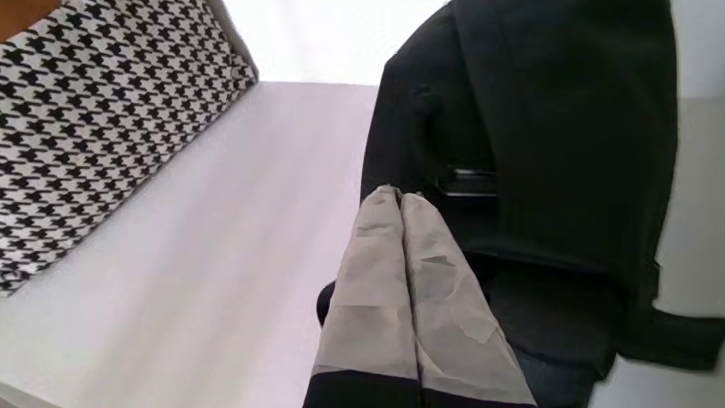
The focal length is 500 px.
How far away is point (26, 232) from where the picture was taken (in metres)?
0.512

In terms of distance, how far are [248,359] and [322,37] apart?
42.8cm

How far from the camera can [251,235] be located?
528mm

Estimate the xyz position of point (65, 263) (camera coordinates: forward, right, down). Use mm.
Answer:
(551, -338, 68)

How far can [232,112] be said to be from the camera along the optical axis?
698mm

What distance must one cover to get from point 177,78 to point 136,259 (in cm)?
23.1

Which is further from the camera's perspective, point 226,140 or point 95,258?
point 226,140

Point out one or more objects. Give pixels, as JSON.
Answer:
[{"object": "black bag", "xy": [548, 155]}]

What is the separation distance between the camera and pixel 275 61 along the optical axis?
0.710 m

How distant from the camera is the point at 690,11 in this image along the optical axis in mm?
488

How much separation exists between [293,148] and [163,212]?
0.568 ft

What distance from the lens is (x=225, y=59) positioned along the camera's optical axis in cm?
68.3

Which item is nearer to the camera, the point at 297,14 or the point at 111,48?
the point at 111,48

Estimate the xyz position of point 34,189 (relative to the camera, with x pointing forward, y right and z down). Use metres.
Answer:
(0.506, -0.341, -0.015)

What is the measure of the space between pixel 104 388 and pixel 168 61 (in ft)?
1.238

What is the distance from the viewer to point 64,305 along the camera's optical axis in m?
0.507

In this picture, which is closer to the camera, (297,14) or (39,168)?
(39,168)

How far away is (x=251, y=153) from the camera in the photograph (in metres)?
0.626
